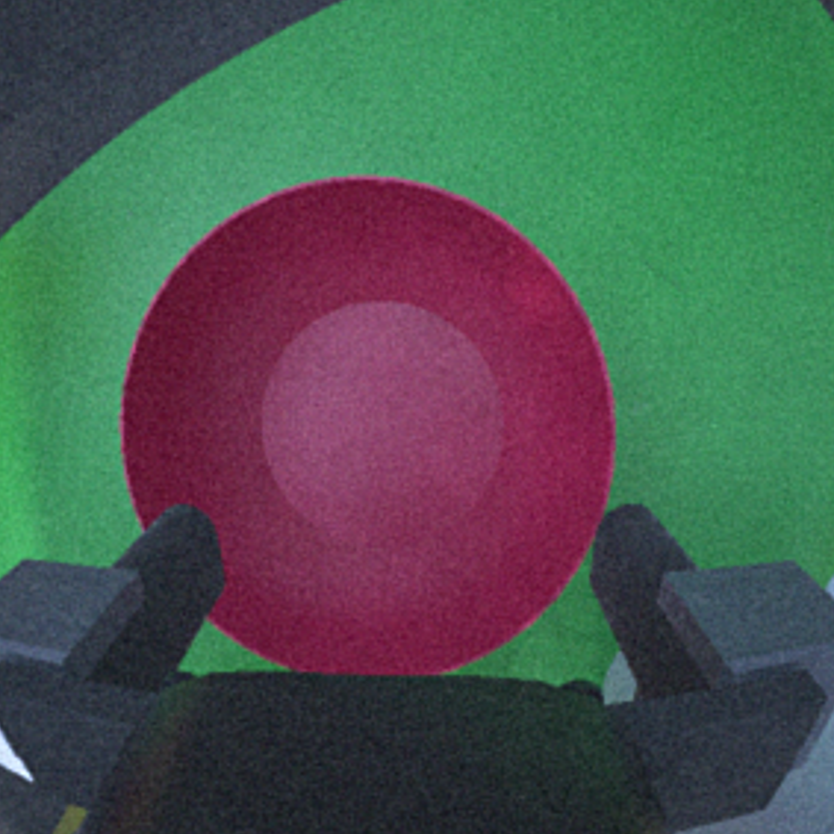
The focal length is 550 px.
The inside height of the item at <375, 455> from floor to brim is 1.7 in.
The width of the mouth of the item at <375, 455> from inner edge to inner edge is 4.7 in.
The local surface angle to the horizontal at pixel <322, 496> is 0°.
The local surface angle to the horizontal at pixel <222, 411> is 45°.
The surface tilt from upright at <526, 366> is 46°.
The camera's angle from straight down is 8°.
